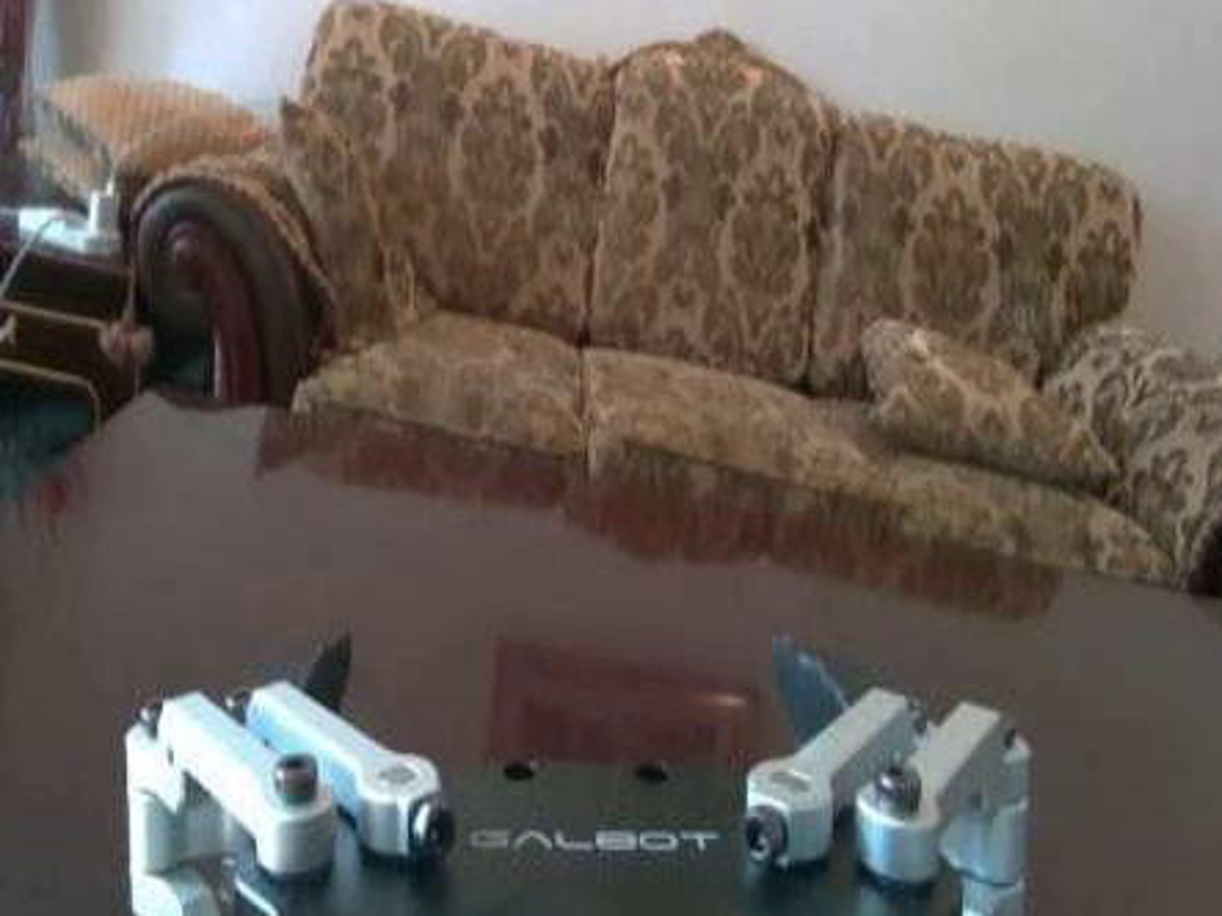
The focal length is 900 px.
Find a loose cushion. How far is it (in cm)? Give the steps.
Position in the image: (977, 401)
Edge pixels: (967, 461), (1006, 364)
Size in the image = √((1006 - 967)² + (461 - 364)²) = 105 px
Real size ≈ 21.7 cm
Depth = focal length · real size / size in the image = 900 · 21.7 / 105 = 186.0 cm
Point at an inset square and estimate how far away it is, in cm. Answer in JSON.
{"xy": [605, 702], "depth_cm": 75.4}
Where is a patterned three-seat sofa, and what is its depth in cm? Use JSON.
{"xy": [702, 269], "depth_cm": 215.4}
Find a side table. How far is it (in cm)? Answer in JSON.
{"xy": [67, 277], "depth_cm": 170.2}
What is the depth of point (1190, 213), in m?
2.426
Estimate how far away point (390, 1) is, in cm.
220.0
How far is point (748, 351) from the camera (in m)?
2.149
